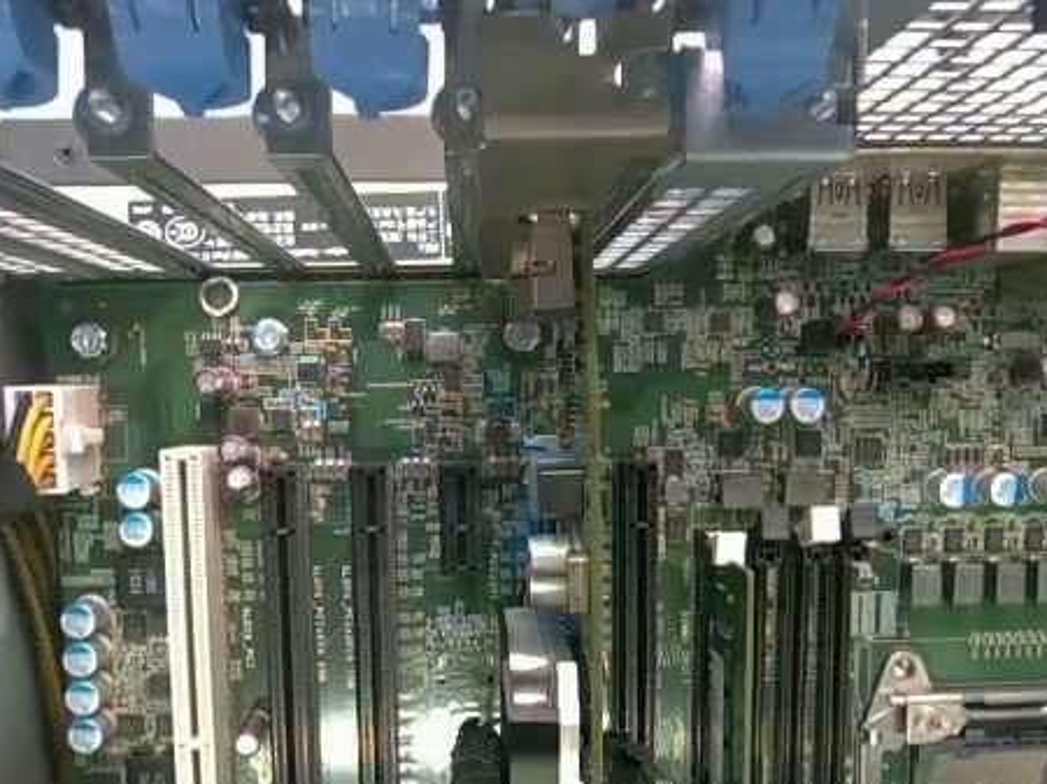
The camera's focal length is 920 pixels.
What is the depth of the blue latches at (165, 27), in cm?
8.6
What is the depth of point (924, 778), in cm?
22.6
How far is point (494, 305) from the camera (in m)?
0.214
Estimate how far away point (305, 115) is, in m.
0.103
